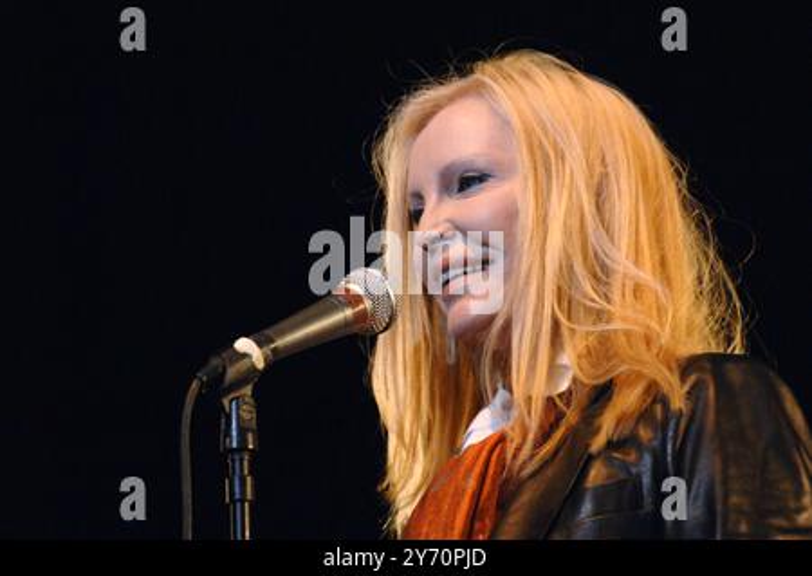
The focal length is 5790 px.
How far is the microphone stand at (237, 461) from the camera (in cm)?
420.1
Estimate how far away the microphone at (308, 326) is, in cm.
428.6
